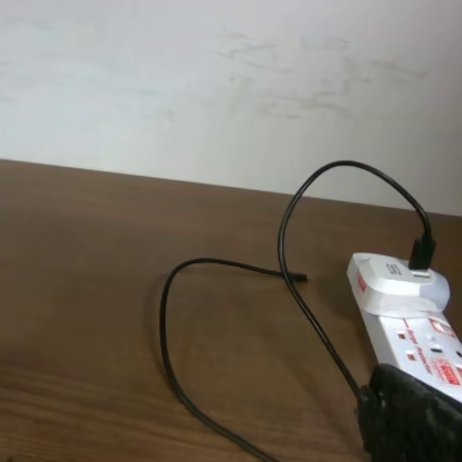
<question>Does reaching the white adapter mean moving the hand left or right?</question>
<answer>Right.</answer>
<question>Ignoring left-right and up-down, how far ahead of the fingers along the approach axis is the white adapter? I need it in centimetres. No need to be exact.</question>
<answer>21 centimeters.</answer>
